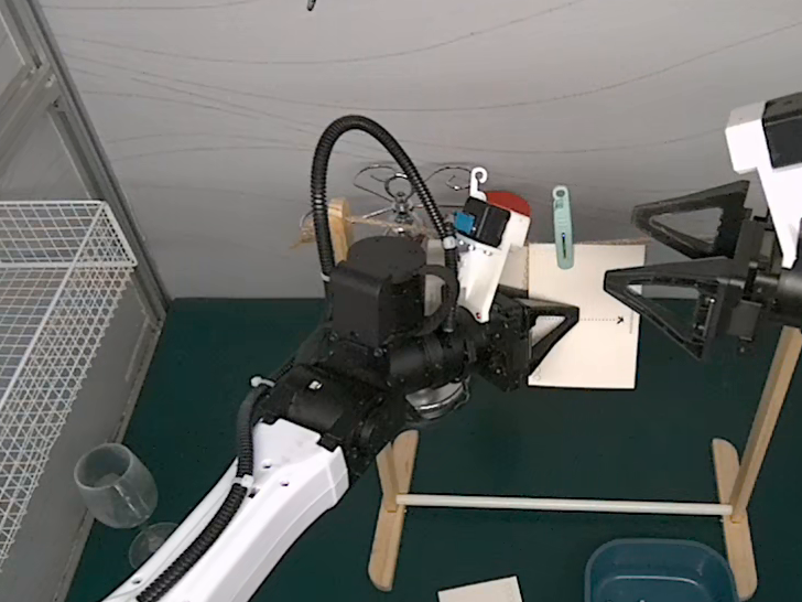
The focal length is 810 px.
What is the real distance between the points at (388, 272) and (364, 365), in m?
0.072
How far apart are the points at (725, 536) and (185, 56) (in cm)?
86.0
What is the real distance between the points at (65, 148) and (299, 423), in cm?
70.6
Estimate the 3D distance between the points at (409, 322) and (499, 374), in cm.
10.2
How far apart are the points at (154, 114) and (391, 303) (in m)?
0.627
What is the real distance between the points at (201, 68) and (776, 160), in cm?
77.5
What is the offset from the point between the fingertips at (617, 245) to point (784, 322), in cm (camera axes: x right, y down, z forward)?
10.0, 5.4, -3.5
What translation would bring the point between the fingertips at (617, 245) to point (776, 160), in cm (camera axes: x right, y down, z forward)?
7.8, -3.3, -8.6
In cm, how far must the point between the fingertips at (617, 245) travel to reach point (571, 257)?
15.6
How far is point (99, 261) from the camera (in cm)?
75.3
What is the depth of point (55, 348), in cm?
68.3
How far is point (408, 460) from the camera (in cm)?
104.7
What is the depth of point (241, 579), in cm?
48.0
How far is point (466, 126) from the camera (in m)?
0.909
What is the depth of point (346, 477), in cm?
55.2
